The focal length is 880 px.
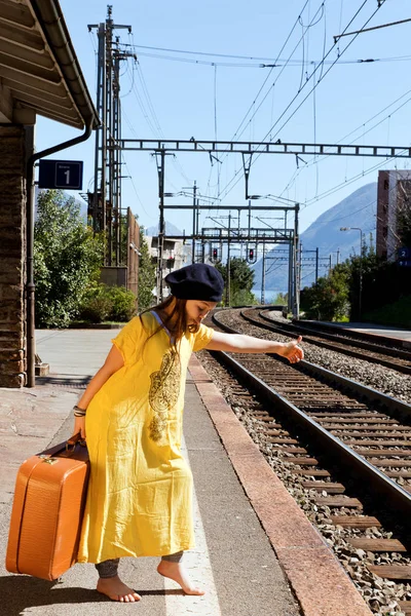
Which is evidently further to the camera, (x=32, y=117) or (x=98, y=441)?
(x=32, y=117)

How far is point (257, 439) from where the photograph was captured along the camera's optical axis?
870 cm

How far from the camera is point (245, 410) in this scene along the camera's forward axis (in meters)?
11.1

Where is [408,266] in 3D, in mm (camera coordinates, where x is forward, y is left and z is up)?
(50156, -11513, 2361)

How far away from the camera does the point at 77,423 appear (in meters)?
3.79

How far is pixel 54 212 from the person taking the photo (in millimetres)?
28875

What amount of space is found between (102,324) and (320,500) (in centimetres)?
2085

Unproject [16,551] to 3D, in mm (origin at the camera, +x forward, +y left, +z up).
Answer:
(3604, 768, -995)

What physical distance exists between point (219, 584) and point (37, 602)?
2.79 feet

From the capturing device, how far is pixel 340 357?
19.8 m

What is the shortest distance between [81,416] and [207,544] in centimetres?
137

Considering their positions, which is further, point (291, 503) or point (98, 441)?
point (291, 503)

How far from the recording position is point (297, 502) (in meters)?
6.20

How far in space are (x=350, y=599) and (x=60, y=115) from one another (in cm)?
735

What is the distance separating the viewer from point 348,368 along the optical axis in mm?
17125

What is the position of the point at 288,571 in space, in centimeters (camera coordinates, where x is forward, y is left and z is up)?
(429, -40, -128)

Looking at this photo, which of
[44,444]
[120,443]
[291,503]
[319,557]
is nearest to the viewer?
[120,443]

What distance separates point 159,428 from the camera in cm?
370

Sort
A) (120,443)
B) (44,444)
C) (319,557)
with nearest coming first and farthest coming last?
(120,443) → (319,557) → (44,444)

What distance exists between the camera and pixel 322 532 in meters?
5.39

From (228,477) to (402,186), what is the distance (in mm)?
57727

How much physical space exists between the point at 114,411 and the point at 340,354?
1780 centimetres

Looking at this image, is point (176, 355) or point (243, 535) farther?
point (243, 535)
